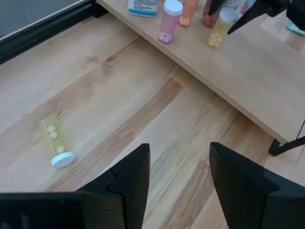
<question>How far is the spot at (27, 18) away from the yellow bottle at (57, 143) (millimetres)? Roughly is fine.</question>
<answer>About 1560 mm.</answer>
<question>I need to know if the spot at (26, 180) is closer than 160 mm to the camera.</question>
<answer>No.</answer>
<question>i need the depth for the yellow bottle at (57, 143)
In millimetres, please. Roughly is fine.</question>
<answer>About 275 mm.</answer>
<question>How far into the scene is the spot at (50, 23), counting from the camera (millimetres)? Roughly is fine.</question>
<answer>About 351 mm.</answer>
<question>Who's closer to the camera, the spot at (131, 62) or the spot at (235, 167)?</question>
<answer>The spot at (235, 167).</answer>
